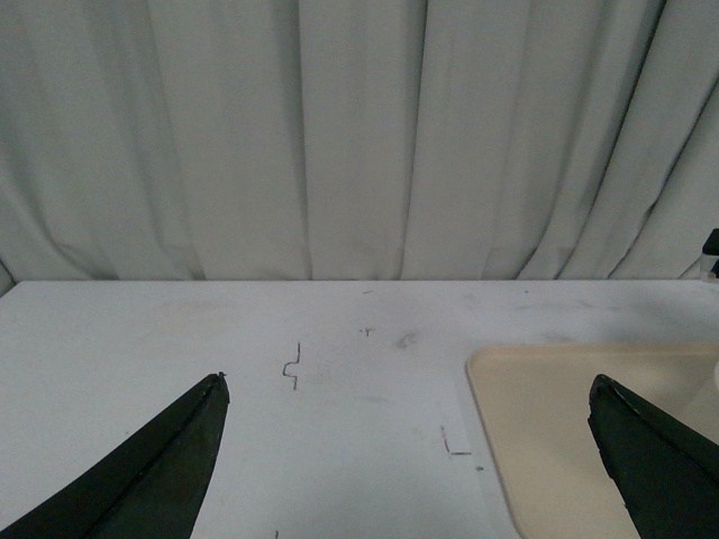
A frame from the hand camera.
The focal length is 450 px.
Quick one: depth of the spot at (99, 19)?
Answer:
approximately 41.3 cm
What is the depth value of the spot at (176, 310)?
Answer:
approximately 55.0 cm
So how far away from us is the spot at (513, 275) in this picture?
Answer:
approximately 60.5 cm
